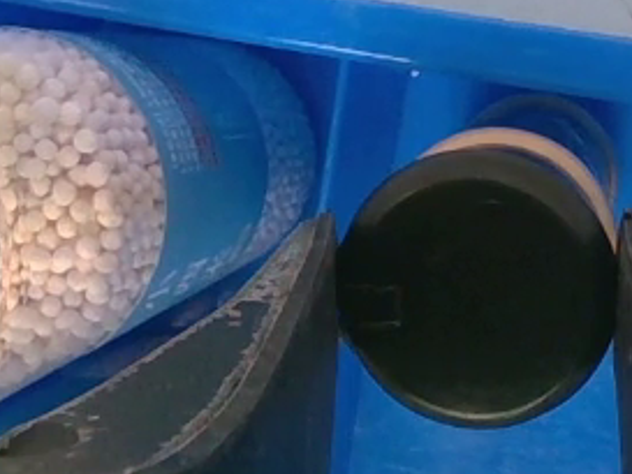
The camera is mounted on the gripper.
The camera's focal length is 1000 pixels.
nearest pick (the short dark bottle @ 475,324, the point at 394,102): the short dark bottle @ 475,324
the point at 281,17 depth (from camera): 17 cm
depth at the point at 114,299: 17 cm
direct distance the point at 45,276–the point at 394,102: 11 cm
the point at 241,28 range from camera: 17 cm
